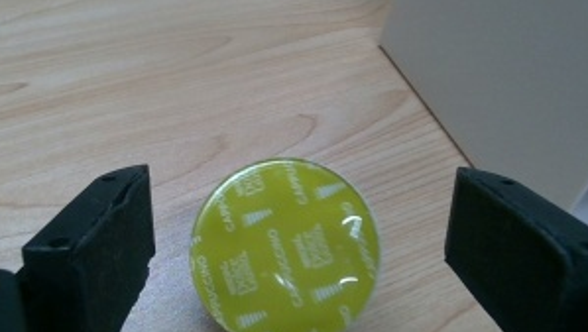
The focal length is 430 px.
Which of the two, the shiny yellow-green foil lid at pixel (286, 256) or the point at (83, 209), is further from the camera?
shiny yellow-green foil lid at pixel (286, 256)

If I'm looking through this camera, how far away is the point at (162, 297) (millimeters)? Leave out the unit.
139

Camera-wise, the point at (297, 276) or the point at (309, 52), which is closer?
point at (297, 276)

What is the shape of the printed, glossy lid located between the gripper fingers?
Round, like a disc

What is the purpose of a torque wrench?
A torque wrench is used to tighten a fastener to a specified torque.

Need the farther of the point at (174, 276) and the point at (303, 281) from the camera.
point at (174, 276)

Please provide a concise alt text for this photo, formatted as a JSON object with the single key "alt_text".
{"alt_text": "A shiny lid printed with pale text and symbols, seen between two gripper fingers above a wood-grain surface."}

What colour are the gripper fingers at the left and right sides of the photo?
The gripper fingers are black.

